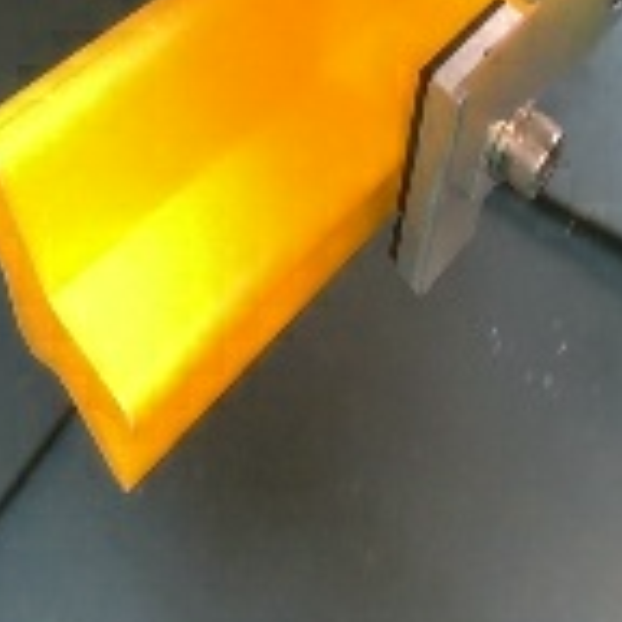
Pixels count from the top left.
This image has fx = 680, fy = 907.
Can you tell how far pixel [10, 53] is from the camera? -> Roughly 0.205m.
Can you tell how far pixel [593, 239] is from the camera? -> Roughly 0.274m.
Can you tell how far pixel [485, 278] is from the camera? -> Roughly 0.263m.
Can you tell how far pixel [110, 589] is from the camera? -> Roughly 0.205m.
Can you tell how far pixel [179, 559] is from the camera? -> Roughly 0.211m.
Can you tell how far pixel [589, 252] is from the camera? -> Roughly 0.272m.
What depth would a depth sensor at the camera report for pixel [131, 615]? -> Roughly 0.203m.
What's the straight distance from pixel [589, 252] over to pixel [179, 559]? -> Roughly 0.180m.
